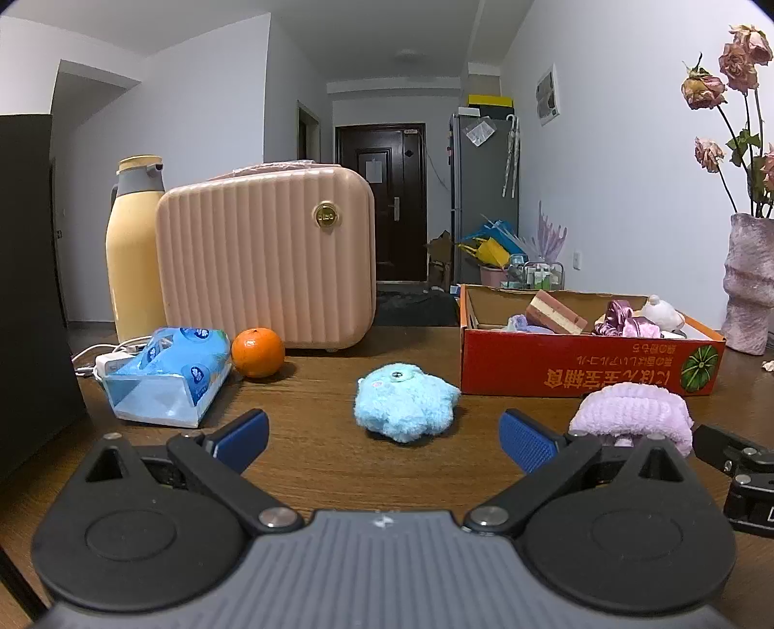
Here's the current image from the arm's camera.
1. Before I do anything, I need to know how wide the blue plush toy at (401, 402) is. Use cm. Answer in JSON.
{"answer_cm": 8.7}
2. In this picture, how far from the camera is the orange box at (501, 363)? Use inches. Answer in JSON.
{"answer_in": 13.3}
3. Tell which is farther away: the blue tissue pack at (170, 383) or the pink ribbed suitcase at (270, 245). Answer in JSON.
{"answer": "pink ribbed suitcase"}
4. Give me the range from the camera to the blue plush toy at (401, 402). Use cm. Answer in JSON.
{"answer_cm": 28.5}
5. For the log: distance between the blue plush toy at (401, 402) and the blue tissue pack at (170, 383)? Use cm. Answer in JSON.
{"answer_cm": 20.3}
